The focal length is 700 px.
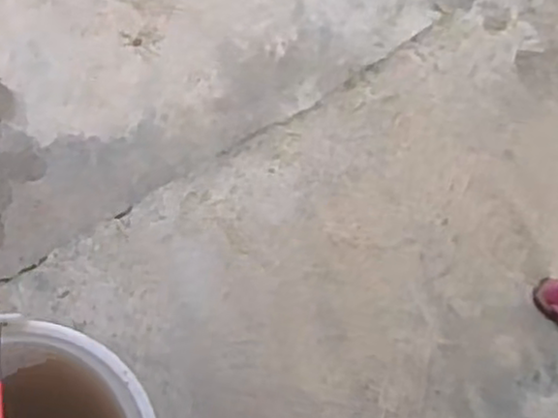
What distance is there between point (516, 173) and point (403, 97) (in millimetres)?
295

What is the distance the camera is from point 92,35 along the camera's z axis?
1.682 meters

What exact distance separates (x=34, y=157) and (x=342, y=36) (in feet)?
2.692

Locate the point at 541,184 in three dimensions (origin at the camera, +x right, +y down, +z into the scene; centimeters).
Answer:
(53.4, -4.0, 170.6)

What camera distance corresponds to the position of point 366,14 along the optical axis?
191.8cm

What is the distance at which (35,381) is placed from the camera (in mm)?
768

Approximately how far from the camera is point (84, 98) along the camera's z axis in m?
1.619

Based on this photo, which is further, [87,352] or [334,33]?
[334,33]

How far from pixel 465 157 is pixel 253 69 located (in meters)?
0.520

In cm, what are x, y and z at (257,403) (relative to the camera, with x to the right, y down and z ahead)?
(-4.6, 38.4, 138.0)

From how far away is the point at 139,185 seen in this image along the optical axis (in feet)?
5.276

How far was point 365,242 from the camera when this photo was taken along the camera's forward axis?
5.077ft

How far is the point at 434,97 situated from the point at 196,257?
0.646 metres

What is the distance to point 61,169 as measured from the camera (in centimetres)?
154.7

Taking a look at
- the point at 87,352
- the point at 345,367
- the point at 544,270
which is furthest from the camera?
the point at 544,270

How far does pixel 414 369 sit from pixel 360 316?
14.8 cm

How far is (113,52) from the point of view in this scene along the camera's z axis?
1688 millimetres

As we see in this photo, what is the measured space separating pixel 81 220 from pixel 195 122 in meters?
0.364

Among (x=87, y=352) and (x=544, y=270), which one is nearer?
(x=87, y=352)

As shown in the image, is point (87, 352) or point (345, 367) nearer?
point (87, 352)

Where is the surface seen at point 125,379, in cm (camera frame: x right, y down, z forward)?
(-16.3, 18.2, 71.9)

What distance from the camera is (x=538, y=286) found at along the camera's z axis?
1623 mm

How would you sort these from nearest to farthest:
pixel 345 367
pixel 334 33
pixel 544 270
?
1. pixel 345 367
2. pixel 544 270
3. pixel 334 33
